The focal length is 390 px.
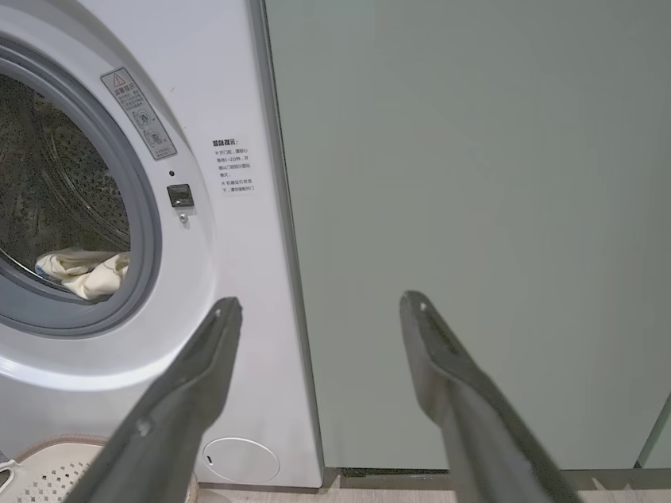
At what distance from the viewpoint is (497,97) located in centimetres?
31.0

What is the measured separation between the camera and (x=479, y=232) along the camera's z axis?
363 mm

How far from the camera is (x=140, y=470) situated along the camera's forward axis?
59 mm

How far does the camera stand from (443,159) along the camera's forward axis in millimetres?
333

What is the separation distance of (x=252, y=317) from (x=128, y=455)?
367 millimetres

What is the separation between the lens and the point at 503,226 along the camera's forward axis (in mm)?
360

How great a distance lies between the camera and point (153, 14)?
288 millimetres

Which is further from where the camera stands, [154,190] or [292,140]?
[154,190]

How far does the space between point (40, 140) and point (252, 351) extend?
489 millimetres

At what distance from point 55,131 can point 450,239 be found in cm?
61.0

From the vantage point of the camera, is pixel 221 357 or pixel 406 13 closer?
pixel 221 357

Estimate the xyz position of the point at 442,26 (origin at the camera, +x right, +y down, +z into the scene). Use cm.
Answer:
(7.9, -16.7, 28.8)

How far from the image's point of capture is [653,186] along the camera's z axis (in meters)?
0.340

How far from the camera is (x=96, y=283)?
506mm

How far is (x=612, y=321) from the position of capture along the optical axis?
40.6 centimetres

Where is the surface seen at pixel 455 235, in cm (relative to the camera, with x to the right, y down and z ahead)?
(11.1, -1.5, 36.5)

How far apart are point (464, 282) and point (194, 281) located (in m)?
0.286

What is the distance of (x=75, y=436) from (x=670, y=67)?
0.781 meters

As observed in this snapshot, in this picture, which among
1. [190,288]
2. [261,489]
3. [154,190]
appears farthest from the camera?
[261,489]

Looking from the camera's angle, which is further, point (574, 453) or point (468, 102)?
point (574, 453)

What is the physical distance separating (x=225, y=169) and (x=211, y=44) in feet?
0.325

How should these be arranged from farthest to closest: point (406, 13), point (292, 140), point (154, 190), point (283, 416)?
1. point (283, 416)
2. point (154, 190)
3. point (292, 140)
4. point (406, 13)

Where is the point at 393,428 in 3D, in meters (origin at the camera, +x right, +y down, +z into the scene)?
(0.073, 0.228, 0.493)
